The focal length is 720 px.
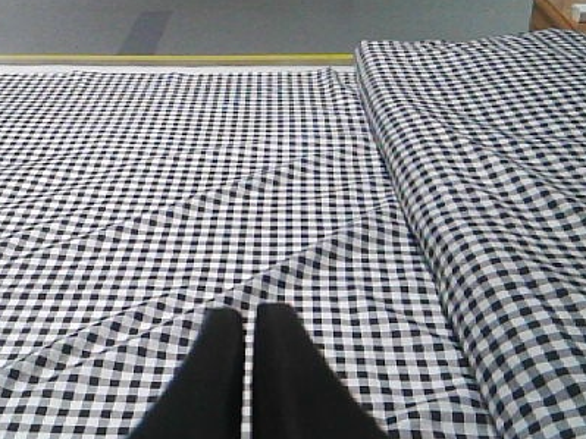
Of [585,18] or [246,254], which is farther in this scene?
[585,18]

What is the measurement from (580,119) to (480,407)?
55.0 centimetres

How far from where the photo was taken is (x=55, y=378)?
2.416 feet

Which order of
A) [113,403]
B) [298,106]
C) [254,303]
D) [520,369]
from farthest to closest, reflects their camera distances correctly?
1. [298,106]
2. [254,303]
3. [113,403]
4. [520,369]

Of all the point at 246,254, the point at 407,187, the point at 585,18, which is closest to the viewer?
the point at 246,254

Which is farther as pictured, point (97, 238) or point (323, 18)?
point (323, 18)

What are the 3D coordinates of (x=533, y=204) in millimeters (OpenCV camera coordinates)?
(285, -18, 883)

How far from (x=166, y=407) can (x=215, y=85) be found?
1.399m

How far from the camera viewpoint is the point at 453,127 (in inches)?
42.59

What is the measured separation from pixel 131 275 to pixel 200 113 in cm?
50.7

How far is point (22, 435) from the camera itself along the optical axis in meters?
0.675

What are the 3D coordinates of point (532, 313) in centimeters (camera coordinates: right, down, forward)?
(22.3, 8.7, 70.1)

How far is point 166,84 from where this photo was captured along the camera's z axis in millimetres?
1457

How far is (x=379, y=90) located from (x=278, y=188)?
11.70 inches

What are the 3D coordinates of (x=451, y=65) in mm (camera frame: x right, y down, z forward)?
(286, -278, 1312)

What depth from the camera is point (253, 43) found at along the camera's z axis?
3.334 metres

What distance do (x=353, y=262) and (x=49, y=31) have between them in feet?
10.261

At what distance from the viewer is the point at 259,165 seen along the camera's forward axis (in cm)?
114.1

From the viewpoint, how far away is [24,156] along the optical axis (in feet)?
3.856

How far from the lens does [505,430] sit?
0.648 m

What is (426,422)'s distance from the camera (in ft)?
2.287

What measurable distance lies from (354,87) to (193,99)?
12.58 inches
